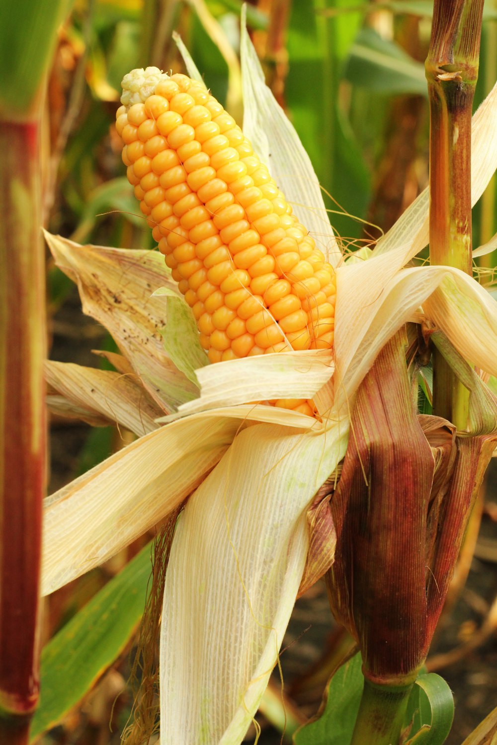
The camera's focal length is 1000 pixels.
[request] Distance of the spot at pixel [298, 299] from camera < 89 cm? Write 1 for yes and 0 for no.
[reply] 1
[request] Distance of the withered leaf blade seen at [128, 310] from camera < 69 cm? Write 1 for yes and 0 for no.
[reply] 1
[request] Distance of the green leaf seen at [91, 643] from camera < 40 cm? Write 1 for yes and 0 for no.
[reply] 0
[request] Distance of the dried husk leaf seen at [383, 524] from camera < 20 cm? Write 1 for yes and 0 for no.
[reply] 0
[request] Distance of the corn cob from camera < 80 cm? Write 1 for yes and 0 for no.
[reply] 1
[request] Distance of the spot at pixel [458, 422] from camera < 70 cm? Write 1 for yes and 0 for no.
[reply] 1
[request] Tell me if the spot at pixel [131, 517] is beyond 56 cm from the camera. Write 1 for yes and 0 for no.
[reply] 0
